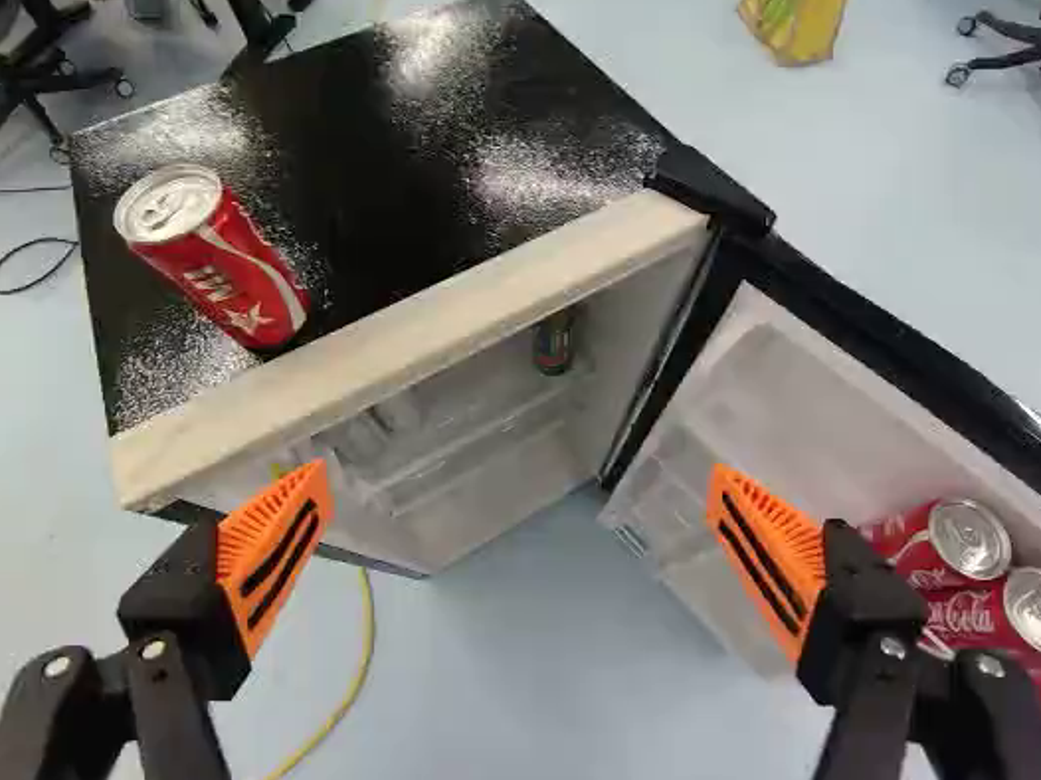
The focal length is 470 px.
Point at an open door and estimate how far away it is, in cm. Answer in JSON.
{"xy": [818, 412], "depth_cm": 38.3}
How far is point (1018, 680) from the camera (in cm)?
9.4
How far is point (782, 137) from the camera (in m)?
1.575
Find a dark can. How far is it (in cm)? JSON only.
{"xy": [553, 343], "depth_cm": 65.6}
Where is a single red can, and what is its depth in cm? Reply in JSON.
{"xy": [220, 260], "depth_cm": 27.0}
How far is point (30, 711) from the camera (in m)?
0.089
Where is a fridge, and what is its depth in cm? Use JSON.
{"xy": [380, 135], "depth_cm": 41.5}
